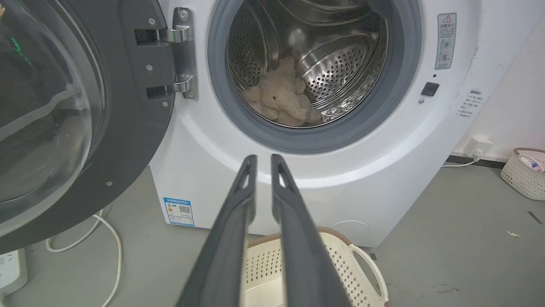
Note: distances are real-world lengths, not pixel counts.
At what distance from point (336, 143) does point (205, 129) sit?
10.38 inches

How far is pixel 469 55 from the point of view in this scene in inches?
11.62

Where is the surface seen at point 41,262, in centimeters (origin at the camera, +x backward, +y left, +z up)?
(-48.4, 56.2, -28.3)

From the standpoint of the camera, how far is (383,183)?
0.440 metres

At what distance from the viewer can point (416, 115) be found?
370mm

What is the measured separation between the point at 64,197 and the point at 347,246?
51.8cm

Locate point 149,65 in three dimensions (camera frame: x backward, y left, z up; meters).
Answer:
(-0.278, 0.160, 0.111)

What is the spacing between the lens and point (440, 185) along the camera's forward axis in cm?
88.2

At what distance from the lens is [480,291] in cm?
53.6

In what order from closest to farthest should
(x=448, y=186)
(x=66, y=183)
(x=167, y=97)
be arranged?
(x=66, y=183)
(x=167, y=97)
(x=448, y=186)

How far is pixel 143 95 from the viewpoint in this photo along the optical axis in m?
0.292

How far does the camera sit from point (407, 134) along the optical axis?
0.392 m

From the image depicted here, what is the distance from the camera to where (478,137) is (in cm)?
96.4

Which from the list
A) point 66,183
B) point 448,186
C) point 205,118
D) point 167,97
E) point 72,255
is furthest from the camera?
point 448,186

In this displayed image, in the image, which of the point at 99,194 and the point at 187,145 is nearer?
the point at 99,194

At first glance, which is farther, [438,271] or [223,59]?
[438,271]

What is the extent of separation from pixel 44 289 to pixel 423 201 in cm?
118.5

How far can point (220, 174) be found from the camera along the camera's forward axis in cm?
45.7

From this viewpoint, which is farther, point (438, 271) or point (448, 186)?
point (448, 186)

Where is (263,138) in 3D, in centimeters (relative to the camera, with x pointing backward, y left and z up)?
(-42.2, 0.9, 1.8)

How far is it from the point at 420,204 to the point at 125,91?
3.190ft

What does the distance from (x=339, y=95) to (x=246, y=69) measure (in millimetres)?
346

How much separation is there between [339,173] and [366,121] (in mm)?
127
